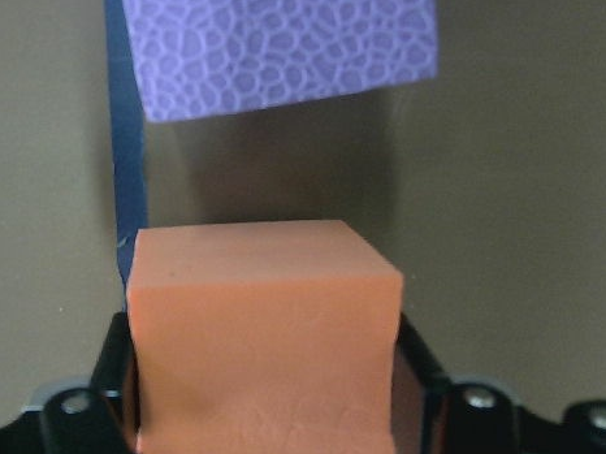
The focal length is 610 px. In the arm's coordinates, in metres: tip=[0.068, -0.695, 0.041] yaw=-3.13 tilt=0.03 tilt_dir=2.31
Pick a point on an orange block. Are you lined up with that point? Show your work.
Orange block: pixel (264, 324)
Where the gripper would land: (259, 340)
Offset right in the image ≈ -0.001 m
Offset up in the image ≈ 0.015 m
Image right, in the arm's axes = (cos(yaw), sin(yaw)) = (cos(-3.13), sin(-3.13)) = (-1.000, -0.012)
Image up, in the arm's axes = (-sin(yaw), cos(yaw)) = (0.012, -1.000)
Move = offset right × image right + offset up × image up = -0.001 × (-1.000, -0.012) + 0.015 × (0.012, -1.000) = (0.001, -0.015) m
Target = tip + move = (0.068, -0.695) + (0.001, -0.015) = (0.069, -0.710) m
Length of the move = √(0.001² + (-0.015)²) = 0.015 m
Lined up (within 0.02 m)? 0.015 < 0.02, so yes
